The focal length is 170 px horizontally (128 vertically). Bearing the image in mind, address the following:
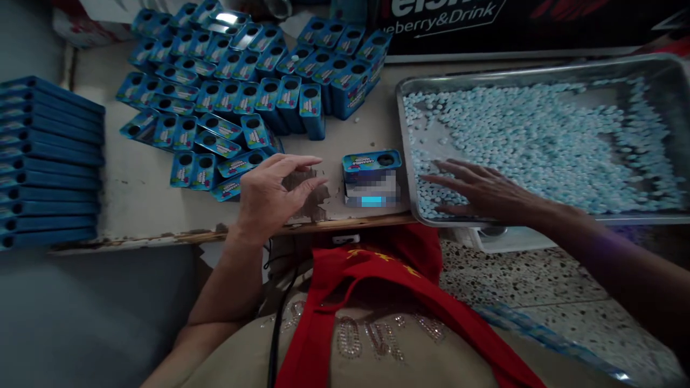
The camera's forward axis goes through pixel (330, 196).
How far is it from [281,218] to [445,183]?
27.1 centimetres

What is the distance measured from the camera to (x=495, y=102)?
0.357m

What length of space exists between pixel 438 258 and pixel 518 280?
1.114 meters

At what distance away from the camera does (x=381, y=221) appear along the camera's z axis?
0.336 metres

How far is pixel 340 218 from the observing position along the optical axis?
13.61 inches

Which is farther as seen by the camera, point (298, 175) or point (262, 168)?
point (298, 175)

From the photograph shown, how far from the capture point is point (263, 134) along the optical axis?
28.4 centimetres

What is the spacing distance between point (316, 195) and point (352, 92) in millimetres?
253

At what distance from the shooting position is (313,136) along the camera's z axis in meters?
0.365

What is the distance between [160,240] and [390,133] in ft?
1.874

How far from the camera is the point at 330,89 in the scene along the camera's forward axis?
0.304 m

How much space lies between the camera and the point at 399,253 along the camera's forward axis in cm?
38.9

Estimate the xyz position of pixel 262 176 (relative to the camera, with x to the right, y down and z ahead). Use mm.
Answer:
(-70, -27, 177)

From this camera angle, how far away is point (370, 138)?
36.6 cm

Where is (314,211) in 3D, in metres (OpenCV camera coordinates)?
(-0.034, 0.041, 0.352)

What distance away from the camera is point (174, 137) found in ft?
0.966

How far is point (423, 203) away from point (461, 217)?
73 millimetres

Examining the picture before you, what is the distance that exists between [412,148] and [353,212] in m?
0.209

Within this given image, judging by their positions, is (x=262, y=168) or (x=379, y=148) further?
(x=379, y=148)

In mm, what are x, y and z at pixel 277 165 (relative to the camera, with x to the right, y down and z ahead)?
(-57, -43, 184)
